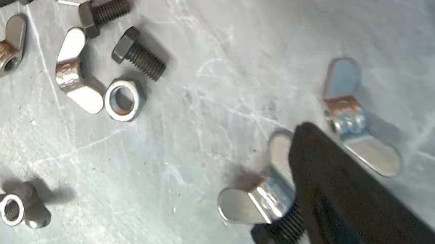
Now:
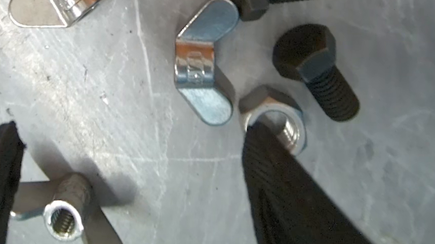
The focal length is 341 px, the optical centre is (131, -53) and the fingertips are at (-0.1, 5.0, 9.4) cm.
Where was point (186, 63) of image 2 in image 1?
[62, 74]
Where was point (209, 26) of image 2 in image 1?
[71, 48]
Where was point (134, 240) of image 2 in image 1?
[68, 219]
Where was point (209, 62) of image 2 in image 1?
[75, 69]
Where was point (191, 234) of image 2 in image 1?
[101, 201]
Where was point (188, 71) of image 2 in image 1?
[64, 79]
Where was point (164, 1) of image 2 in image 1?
[56, 46]
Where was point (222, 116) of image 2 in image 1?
[98, 105]
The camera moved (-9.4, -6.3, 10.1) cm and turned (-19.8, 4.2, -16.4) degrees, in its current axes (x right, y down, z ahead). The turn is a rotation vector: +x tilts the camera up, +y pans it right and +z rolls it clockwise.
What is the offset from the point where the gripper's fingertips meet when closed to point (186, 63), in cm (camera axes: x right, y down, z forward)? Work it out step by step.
Match in image 1: (62, 74)
Lens distortion: small
Without the rotation = (62, 74) rotated by (19.8, -4.2, 16.4) degrees = (24, -73)
Disparity in x = 24 − 186 = -162 px
Pixels from centre = 24 − 131 = -107 px
Depth = (focal length × move right − pixels from centre × move ahead) / disparity = (341 × (-9.4) − (-107) × 10.1) / (-162) = (-3205.4 − (-1080.7)) / (-162) = -2124.7 / (-162) = 13.1 cm
Right of the camera ≈ 2.1 cm
Down from the camera ≈ 4.2 cm
From the fingertips = (right, down, depth) − fingertips = (2.1, 4.2, 13.1) − (-0.1, 5.0, 9.4) = (2.2, -0.8, 3.7) cm
Is that point where the fingertips would close? no
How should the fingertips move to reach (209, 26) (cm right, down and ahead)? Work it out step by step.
Match in image 1: (71, 48)
Lens distortion: small
Without the rotation = (71, 48) rotated by (19.8, -4.2, 16.4) degrees = (38, -95)
Disparity in x = 38 − 209 = -171 px
Pixels from centre = 38 − 131 = -93 px
Depth = (focal length × move right − pixels from centre × move ahead) / disparity = (341 × (-9.4) − (-93) × 10.1) / (-171) = (-3205.4 − (-939.3)) / (-171) = -2266.1 / (-171) = 13.3 cm
Right of the camera ≈ 3.1 cm
Down from the camera ≈ 2.9 cm
From the fingertips = (right, down, depth) − fingertips = (3.1, 2.9, 13.3) − (-0.1, 5.0, 9.4) = (3.2, -2.1, 3.9) cm
Is that point where the fingertips would close? no
